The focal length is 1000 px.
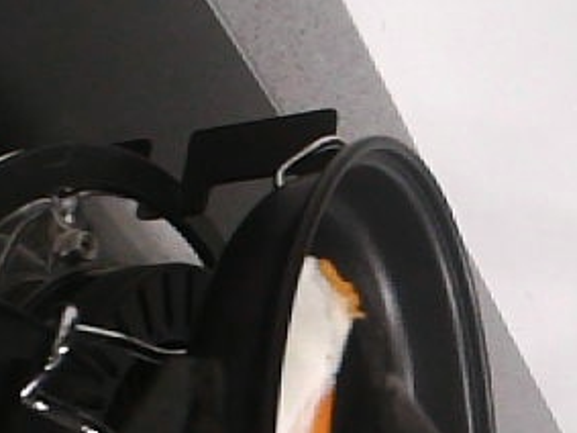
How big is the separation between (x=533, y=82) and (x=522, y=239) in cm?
13.9

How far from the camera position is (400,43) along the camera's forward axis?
0.491m

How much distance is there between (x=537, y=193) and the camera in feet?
1.836

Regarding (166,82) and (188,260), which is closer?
(188,260)

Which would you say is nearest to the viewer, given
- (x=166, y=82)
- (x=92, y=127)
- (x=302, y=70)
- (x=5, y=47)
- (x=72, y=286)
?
(x=72, y=286)

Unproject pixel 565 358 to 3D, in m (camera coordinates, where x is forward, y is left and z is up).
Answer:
(0.706, -0.195, -0.100)

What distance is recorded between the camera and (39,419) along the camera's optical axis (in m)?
0.216

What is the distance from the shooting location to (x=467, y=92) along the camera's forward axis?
50.7 cm

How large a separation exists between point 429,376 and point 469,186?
0.264 meters

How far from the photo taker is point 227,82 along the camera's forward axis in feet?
1.213

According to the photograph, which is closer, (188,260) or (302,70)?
(188,260)

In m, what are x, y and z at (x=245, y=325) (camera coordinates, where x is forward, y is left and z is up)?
(0.199, 0.009, -0.022)

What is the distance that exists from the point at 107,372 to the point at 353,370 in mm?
88

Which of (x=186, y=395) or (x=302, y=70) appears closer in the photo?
(x=186, y=395)

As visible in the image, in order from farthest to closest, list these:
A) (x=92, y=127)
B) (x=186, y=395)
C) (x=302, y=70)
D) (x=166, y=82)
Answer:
(x=302, y=70) > (x=166, y=82) > (x=92, y=127) > (x=186, y=395)

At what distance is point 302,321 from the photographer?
0.264 meters

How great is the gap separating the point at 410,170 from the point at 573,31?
0.642 feet

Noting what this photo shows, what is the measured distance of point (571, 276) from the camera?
2.034 feet

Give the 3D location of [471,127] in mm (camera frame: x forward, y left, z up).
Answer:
(528, -97, 47)

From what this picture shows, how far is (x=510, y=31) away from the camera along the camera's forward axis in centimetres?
46.6

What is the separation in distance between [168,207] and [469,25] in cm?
23.2

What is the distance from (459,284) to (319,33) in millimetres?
169

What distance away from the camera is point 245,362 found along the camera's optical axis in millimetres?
192
